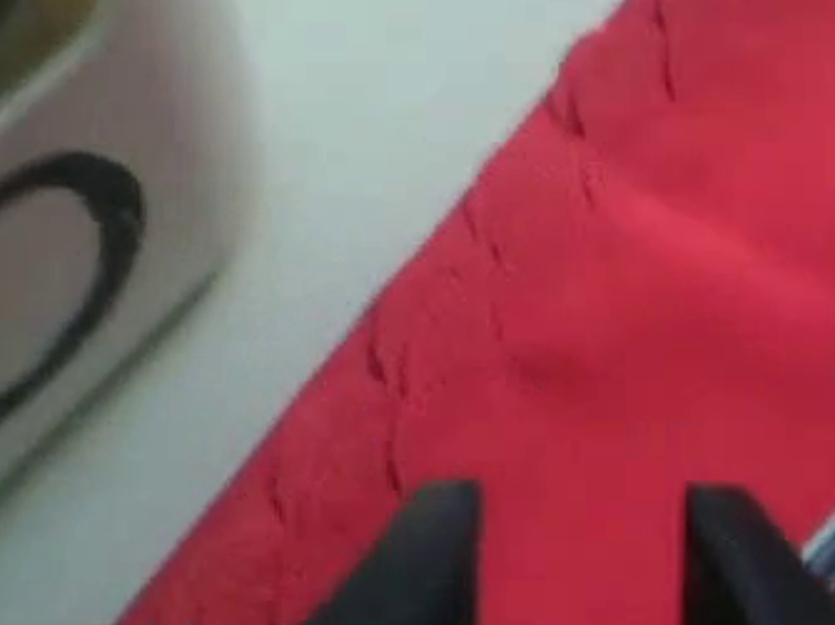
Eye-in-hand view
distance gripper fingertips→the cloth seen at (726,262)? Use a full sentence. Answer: From the end effector fingertips to the cloth it is 155 mm.
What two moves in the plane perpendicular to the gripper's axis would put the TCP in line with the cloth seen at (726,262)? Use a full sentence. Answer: To center the cloth seen at (726,262) on the tool axis, the gripper moves 30 mm right and 26 mm down.
